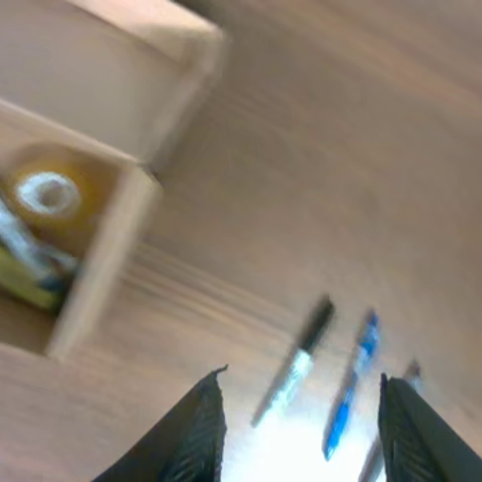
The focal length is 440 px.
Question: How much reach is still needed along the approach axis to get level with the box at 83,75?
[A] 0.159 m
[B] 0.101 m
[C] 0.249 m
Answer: C

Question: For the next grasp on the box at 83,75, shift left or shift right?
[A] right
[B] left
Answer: B

